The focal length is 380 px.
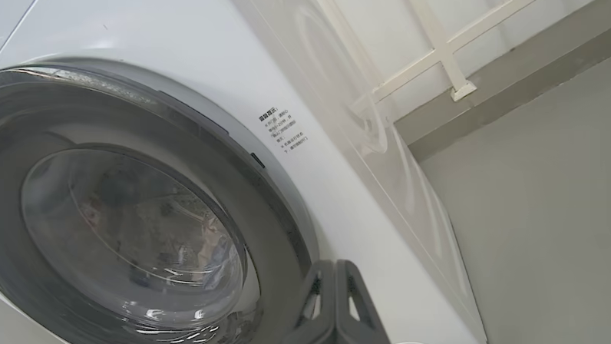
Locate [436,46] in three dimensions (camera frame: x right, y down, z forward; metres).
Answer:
(0.359, -0.340, 1.042)

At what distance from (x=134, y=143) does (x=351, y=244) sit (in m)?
0.25

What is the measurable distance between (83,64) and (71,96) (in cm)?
4.1

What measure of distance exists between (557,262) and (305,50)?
0.51 meters

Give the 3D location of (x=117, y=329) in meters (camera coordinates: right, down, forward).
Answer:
(-0.273, 0.229, 0.535)

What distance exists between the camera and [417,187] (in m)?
0.63

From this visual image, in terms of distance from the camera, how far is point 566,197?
670 millimetres

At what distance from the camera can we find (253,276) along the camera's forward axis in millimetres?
427

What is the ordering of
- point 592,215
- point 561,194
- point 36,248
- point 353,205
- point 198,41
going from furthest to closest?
1. point 561,194
2. point 592,215
3. point 36,248
4. point 353,205
5. point 198,41

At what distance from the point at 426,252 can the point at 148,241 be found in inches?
15.32

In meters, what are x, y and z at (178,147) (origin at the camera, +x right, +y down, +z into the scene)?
(-0.117, -0.022, 0.359)

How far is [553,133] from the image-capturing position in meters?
0.85

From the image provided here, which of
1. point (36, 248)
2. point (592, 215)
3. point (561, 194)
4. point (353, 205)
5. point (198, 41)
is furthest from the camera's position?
point (561, 194)

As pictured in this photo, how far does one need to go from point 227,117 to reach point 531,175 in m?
0.69

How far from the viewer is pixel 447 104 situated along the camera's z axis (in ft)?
3.62

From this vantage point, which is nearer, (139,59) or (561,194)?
(139,59)

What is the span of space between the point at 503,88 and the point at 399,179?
2.171 ft

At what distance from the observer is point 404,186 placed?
1.782 ft

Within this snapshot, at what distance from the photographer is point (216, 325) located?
0.49m

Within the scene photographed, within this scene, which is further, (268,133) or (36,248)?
(36,248)

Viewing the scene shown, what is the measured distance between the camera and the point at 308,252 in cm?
38.4

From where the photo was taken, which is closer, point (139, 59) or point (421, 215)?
point (139, 59)

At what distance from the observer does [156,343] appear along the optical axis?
525mm
